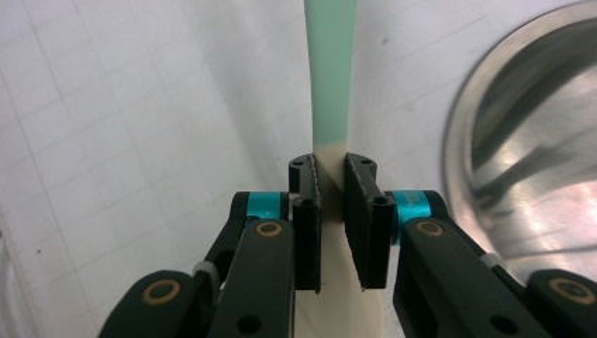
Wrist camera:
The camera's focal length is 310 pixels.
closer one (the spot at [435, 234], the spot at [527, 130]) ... the spot at [435, 234]
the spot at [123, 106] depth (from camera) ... 14.5 centimetres
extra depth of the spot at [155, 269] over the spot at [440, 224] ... 6.8 centimetres
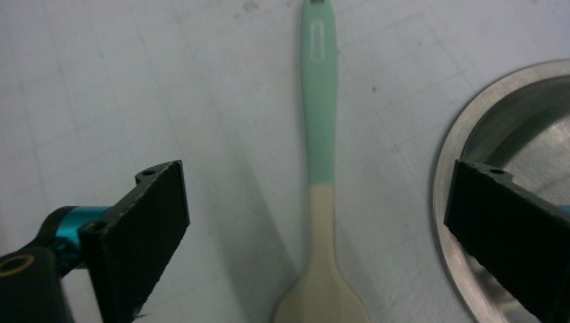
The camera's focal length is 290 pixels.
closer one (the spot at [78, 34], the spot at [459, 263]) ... the spot at [459, 263]
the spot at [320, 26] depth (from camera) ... 15.5 centimetres
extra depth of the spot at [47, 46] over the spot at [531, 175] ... 4.6 centimetres
